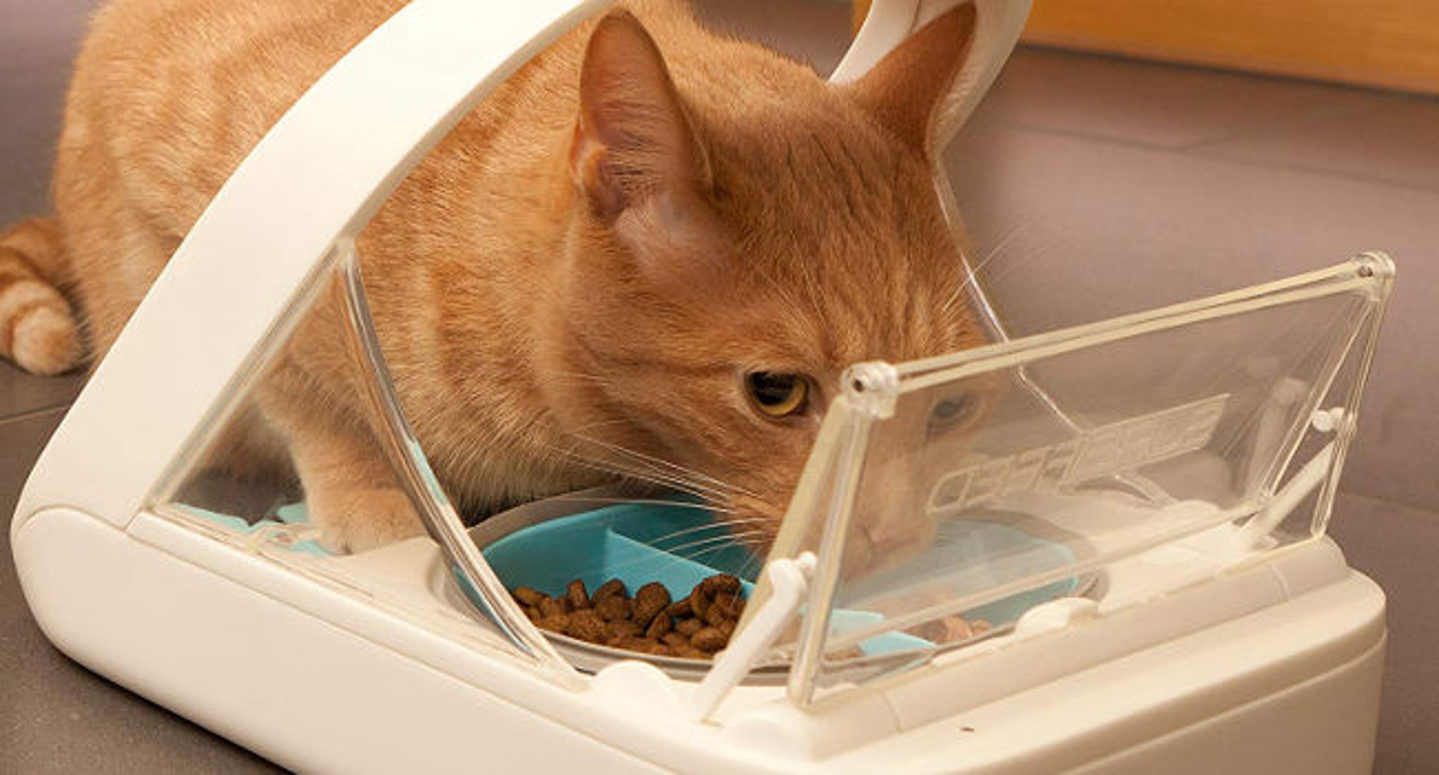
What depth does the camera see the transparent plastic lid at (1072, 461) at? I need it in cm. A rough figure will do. Maybe 73 cm.
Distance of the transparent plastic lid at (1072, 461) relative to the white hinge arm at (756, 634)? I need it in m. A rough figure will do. Looks like 0.11 m.
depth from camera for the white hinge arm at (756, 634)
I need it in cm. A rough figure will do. Approximately 68 cm.
